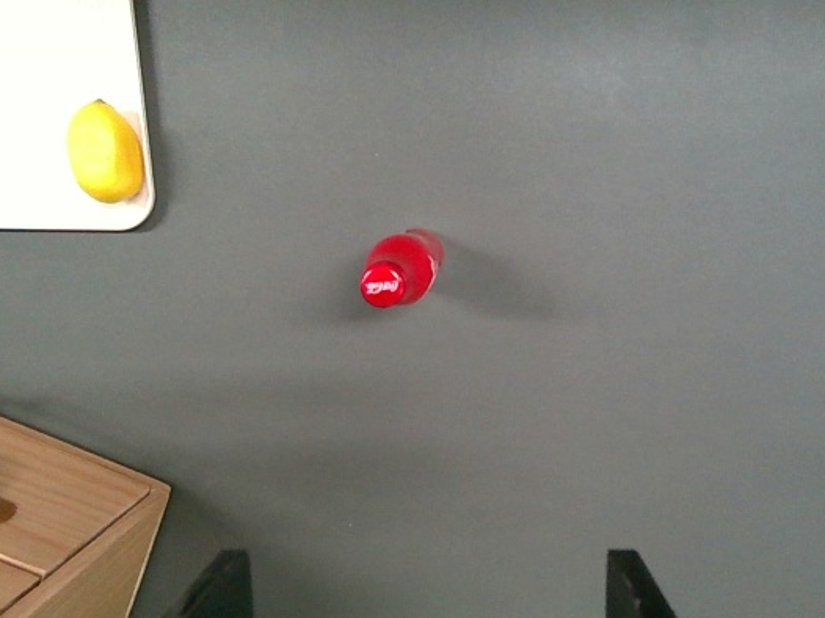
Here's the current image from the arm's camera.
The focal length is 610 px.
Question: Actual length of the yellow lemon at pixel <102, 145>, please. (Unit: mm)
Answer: 81

